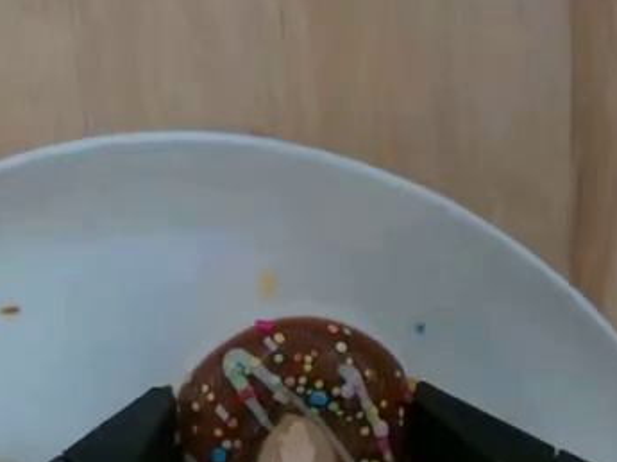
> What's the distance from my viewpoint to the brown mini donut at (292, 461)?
89 millimetres, roughly.
